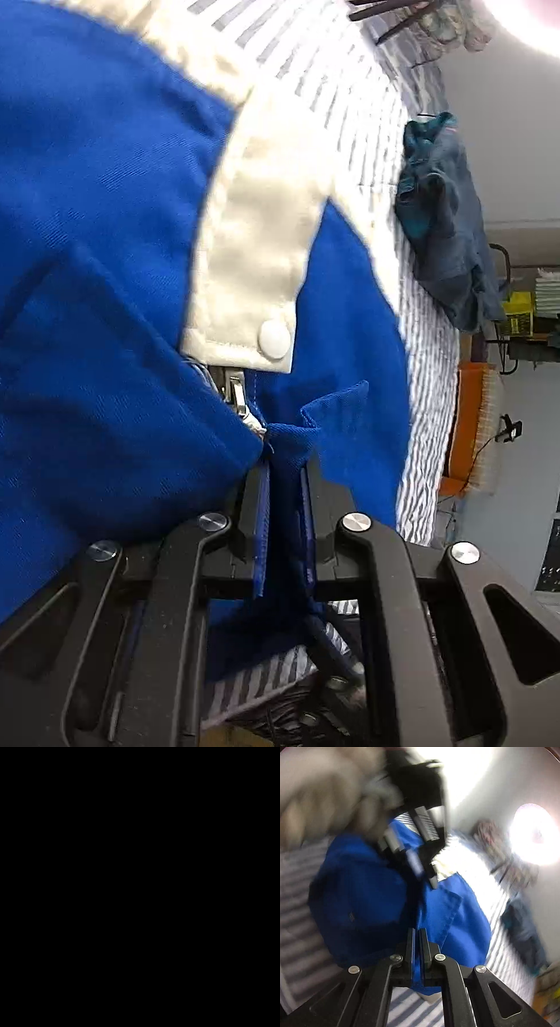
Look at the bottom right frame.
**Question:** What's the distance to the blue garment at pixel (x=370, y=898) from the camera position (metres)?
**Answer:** approximately 0.147 metres

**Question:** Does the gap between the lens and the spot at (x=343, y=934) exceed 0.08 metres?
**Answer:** yes

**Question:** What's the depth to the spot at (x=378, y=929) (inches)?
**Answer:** approximately 5.5 inches

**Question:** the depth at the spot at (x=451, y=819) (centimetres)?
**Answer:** approximately 83.2 centimetres

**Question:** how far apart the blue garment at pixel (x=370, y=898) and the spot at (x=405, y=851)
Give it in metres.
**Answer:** approximately 0.075 metres

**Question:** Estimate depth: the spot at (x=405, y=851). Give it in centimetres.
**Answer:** approximately 17.0 centimetres

